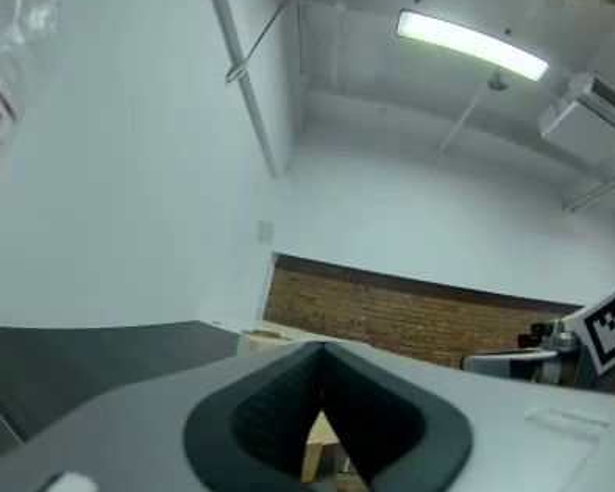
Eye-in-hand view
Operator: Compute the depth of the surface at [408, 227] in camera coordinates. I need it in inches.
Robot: 86.6 in, roughly.
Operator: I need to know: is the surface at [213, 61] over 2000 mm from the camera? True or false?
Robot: False
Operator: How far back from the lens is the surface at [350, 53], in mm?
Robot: I'd estimate 1774 mm.
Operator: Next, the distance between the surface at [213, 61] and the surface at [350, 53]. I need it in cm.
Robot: Estimated: 154.9 cm.
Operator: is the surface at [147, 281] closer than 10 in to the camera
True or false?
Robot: False
